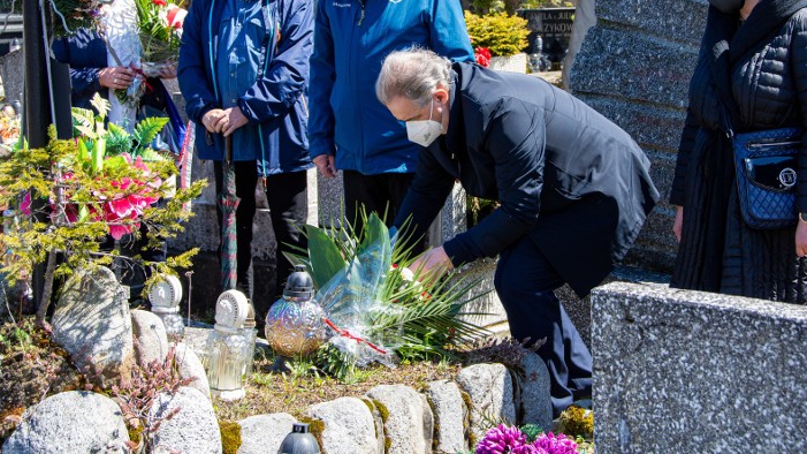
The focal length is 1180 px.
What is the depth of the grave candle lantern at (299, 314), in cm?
348.6
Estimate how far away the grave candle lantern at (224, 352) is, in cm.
335.7
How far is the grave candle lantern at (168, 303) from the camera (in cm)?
342.0
